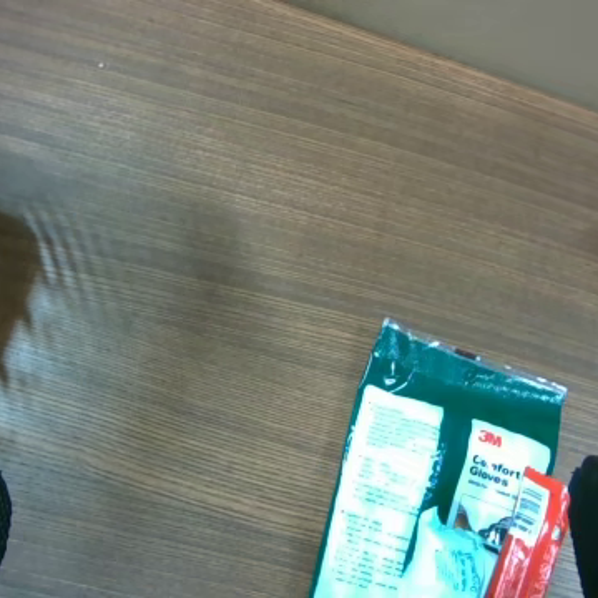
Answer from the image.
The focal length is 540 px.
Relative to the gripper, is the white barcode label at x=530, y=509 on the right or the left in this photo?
right

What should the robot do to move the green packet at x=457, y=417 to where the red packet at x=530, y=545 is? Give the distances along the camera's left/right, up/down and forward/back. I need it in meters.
right by 0.040, down by 0.075, back by 0.016

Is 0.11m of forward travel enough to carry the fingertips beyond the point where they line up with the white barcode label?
no

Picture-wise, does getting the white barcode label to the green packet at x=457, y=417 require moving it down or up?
up

